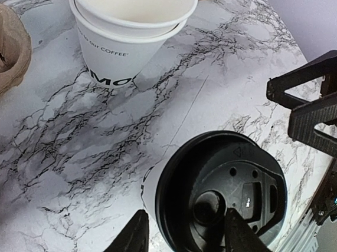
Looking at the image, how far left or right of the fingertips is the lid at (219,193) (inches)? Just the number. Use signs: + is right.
0.7
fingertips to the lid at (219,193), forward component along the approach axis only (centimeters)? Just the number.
0.8
